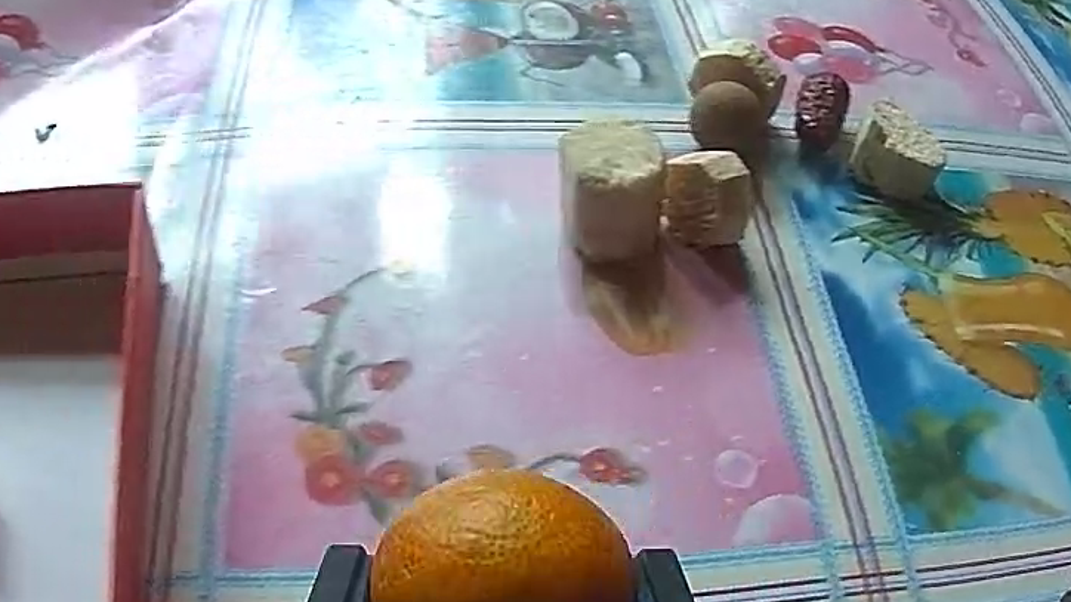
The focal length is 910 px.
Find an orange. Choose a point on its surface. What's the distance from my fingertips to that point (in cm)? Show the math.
Where the fingertips would meet: pixel (495, 599), depth ≈ 13.1 cm
Orange: pixel (503, 580), depth ≈ 10.4 cm
Ahead = object depth - fingertip depth = 10.4 - 13.1 = -2.7 cm
Right of the fingertips ≈ 0.1 cm
Down from the fingertips ≈ -0.9 cm
Distance = √(ahead² + right² + down²) = √((-2.7)² + 0.1² + (-0.9)²) = 2.8 cm
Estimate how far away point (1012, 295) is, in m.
0.24
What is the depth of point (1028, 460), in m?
0.20
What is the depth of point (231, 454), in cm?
19.5
